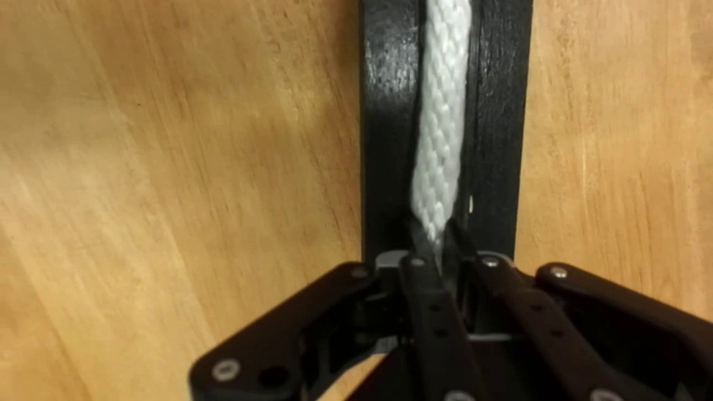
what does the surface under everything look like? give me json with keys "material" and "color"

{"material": "wood", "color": "light brown"}

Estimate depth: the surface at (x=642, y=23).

around 22.3 centimetres

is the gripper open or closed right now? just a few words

closed, or nearly so

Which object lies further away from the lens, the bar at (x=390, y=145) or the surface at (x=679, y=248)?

the surface at (x=679, y=248)

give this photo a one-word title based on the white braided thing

rope

